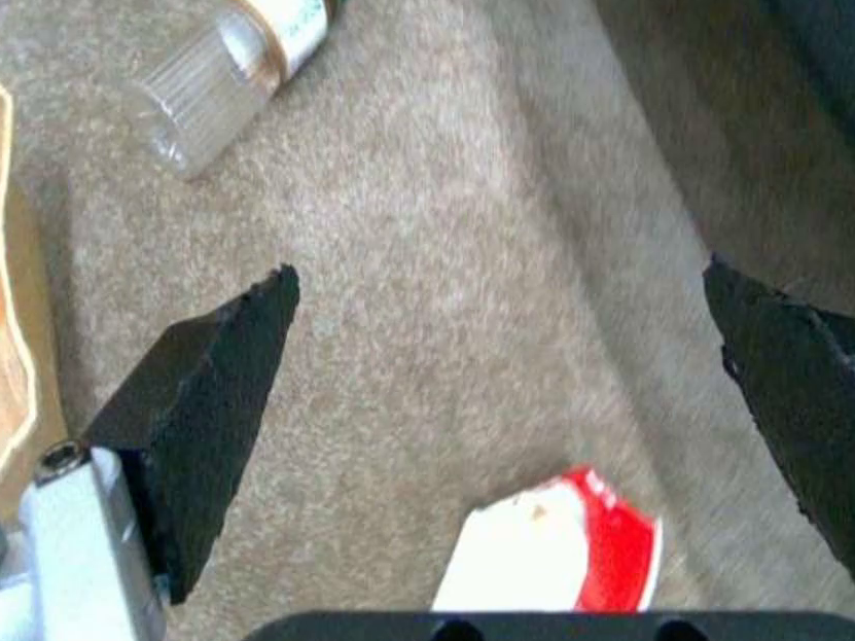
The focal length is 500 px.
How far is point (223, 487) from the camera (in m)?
0.088
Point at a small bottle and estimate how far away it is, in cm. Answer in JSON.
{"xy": [204, 93], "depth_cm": 32.1}
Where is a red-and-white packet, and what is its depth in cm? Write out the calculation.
Position in the image: (543, 543)
Endpoints: (459, 539), (661, 539)
Size in the image = 661 - 459 = 202 px
True size ≈ 12.5 cm
Distance = focal length * true size / size in the image = 500 * 12.5 / 202 = 30.9 cm
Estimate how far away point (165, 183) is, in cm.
31.7
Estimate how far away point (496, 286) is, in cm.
36.5
